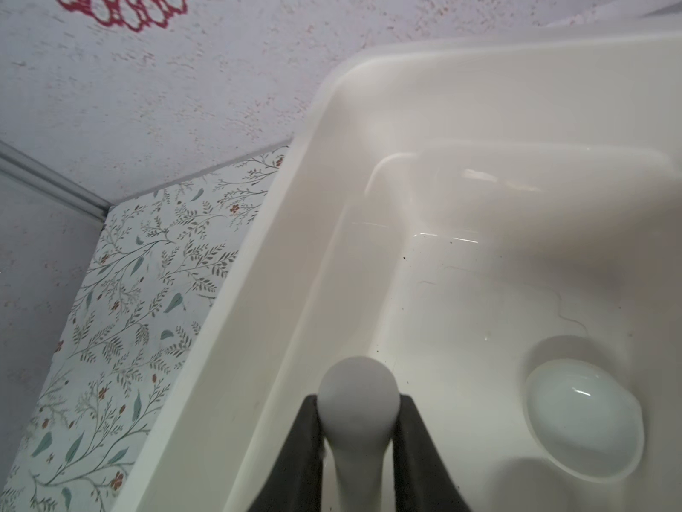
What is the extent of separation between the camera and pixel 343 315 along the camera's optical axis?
21.2 centimetres

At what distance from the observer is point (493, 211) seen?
0.226 metres

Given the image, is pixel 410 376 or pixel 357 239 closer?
pixel 357 239

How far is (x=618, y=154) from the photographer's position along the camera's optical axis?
5.68 inches

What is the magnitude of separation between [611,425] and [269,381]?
215 mm

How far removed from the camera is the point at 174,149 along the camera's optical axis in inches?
19.38

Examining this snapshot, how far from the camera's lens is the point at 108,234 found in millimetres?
530

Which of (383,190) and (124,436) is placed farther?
(124,436)

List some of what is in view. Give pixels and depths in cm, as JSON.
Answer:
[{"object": "white stick", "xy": [359, 391], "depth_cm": 8.2}, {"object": "tub", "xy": [449, 240], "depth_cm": 28.3}]

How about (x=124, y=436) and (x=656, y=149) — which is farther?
(x=124, y=436)

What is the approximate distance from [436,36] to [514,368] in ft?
1.201

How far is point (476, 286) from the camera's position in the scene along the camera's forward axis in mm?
257

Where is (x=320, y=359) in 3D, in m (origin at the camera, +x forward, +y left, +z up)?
(0.194, 0.013, -0.065)

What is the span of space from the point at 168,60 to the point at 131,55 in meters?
0.043

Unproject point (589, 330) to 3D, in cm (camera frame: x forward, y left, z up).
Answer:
(21.2, -19.5, -5.4)

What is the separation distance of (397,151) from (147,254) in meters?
0.432

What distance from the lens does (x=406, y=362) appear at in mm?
257

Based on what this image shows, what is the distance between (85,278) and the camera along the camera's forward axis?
502mm
